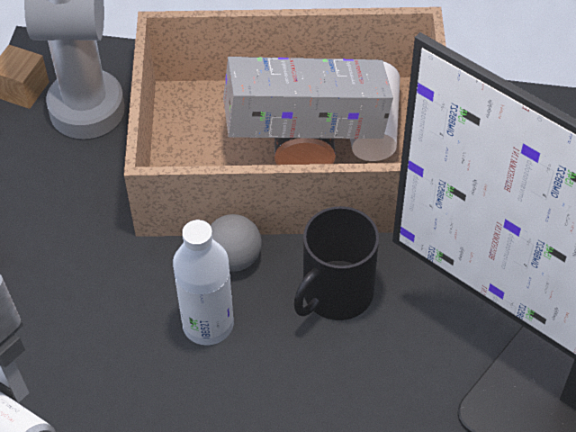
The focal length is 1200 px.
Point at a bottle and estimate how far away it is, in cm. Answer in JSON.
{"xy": [203, 285], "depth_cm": 126.2}
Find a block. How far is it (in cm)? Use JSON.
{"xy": [22, 76], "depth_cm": 153.7}
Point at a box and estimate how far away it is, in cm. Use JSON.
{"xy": [306, 98], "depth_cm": 136.8}
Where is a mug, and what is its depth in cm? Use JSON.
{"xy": [337, 247], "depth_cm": 140.0}
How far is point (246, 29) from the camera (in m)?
1.518
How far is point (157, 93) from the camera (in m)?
1.582
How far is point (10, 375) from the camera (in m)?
1.055
